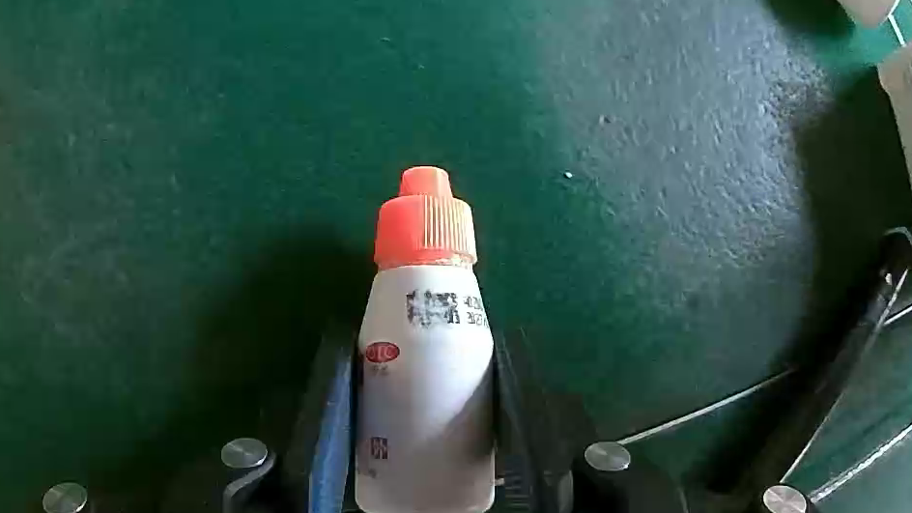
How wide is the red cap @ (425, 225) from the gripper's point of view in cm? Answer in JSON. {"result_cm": 1.9}
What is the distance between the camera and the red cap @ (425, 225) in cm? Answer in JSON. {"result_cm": 11.6}
